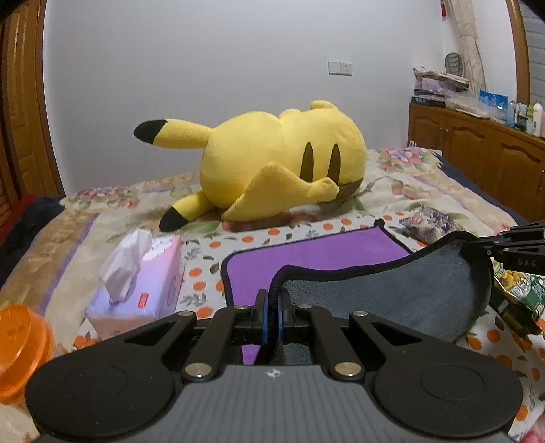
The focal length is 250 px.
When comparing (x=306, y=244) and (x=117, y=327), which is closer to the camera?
(x=117, y=327)

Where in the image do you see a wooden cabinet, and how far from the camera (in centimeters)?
[483, 153], 101.7 centimeters

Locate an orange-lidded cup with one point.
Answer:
(20, 347)

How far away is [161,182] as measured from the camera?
30.66 inches

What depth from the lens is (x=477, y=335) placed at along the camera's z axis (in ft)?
0.73

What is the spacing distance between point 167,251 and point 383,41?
1931mm

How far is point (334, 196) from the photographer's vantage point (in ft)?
1.72

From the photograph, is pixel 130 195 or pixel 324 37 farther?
pixel 324 37

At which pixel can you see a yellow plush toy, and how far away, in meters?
(282, 170), 0.425 meters

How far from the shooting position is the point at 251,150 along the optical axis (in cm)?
47.5

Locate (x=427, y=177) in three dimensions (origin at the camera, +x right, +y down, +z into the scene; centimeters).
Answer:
(53.2, -20.7, 75.6)

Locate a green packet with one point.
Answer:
[517,292]

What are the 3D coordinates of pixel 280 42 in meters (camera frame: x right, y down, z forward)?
(0.034, -1.189, 1.221)

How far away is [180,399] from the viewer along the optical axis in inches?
1.83

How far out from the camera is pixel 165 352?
0.07m

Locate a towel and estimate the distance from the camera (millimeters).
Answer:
(313, 252), 396 millimeters

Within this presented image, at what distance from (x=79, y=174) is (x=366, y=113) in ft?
6.72

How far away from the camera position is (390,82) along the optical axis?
4.762 ft

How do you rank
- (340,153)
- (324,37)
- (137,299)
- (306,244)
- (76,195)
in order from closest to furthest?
(137,299) < (306,244) < (340,153) < (76,195) < (324,37)

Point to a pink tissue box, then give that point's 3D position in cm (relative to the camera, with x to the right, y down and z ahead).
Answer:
(139,283), at (-15.3, 5.3, 25.5)

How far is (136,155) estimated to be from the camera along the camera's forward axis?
1384 mm

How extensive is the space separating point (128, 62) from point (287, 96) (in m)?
1.04

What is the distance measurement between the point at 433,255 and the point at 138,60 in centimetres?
168.6
